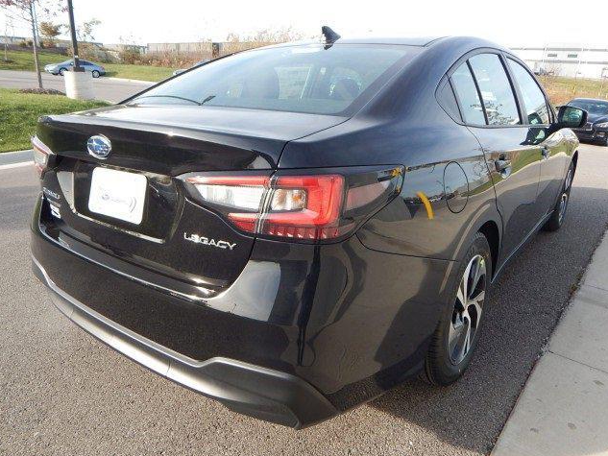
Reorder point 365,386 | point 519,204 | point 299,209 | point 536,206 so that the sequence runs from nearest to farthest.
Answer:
point 299,209, point 365,386, point 519,204, point 536,206

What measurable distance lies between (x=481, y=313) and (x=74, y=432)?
2.02 meters

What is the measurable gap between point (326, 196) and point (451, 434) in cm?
130

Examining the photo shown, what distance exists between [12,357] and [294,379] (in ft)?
5.90

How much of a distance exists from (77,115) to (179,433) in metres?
1.42

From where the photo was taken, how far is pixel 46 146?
2.10 meters

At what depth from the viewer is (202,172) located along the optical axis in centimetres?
153

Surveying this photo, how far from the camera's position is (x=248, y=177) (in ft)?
4.78

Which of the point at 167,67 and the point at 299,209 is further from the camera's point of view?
the point at 167,67

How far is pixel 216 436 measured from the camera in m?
2.01

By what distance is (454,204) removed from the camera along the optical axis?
77.4 inches

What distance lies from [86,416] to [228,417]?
611mm

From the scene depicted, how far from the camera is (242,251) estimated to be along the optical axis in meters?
1.49

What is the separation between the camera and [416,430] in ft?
6.84

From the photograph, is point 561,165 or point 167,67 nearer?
point 561,165

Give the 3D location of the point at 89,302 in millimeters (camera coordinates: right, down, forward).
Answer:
(-862, 302, 1944)

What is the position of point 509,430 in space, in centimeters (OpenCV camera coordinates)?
(89, 88, 209)

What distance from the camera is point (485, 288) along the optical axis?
2.56m

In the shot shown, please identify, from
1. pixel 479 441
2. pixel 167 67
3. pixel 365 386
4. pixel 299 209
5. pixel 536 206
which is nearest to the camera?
pixel 299 209

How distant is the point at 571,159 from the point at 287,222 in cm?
416

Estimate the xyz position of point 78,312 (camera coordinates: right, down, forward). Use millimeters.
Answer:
(-943, 353, 2017)

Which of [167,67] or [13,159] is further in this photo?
[167,67]

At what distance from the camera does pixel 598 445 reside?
2025mm
